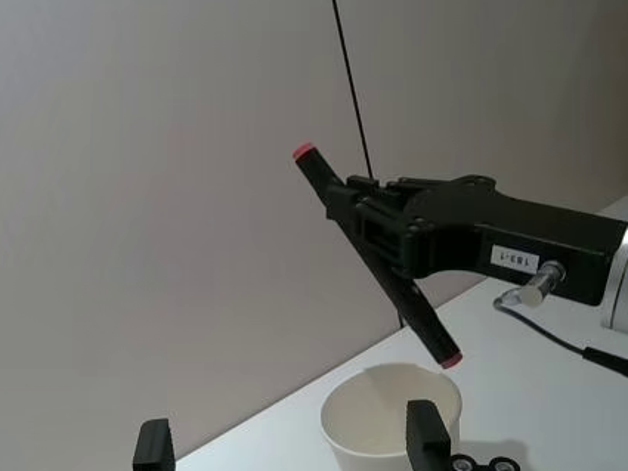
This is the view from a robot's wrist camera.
hey which is further back, pixel x=262, y=440 or the cup located at x=389, y=458
Reply in plain English. Pixel x=262, y=440 is the more distant one.
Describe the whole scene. A black robotic gripper reaches in from the right, holding a dark stick with red ends at a slant. Below it, a pale cup stands on a white surface in front of a plain greyish wall. The dark fingertips of the camera's own gripper show along the bottom edge, and a thin black cable runs across the white surface on the right.
what depth is pixel x=64, y=228 at
Reply in plain English. About 426 mm from the camera.
Give me the range from the camera to pixel x=478, y=384. Reply in plain English. 532 mm.
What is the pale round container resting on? A white surface
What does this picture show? A robot arm's gripper is holding a dark, red-tipped stick above a pale cup, seen from another gripper's camera.
